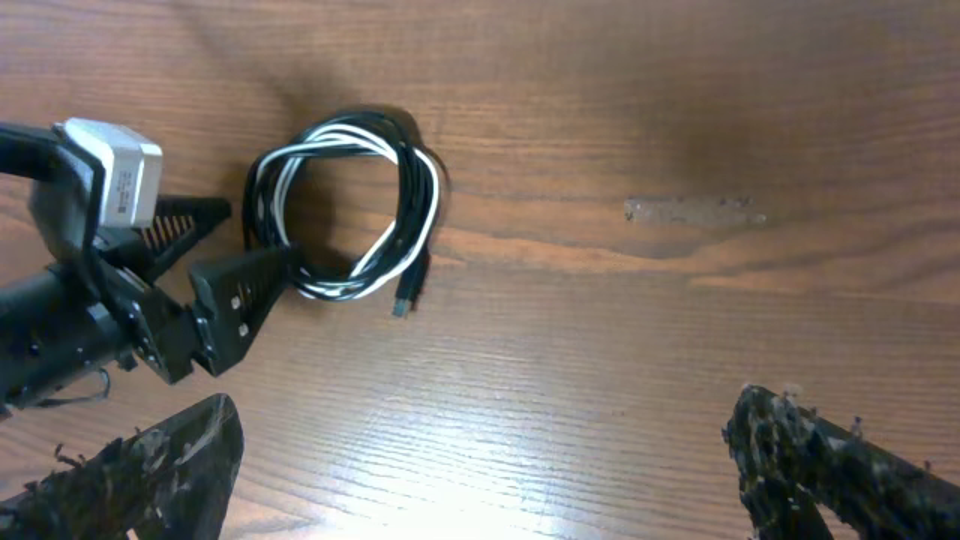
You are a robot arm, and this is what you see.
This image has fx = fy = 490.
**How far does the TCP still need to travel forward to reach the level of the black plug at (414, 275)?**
22.0 cm forward.

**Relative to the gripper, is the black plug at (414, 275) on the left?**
yes

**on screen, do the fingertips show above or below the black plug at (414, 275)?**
Below.

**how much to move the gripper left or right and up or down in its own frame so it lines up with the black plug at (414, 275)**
4.2 cm left; 6.8 cm down.

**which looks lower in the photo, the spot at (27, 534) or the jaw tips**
The spot at (27, 534).

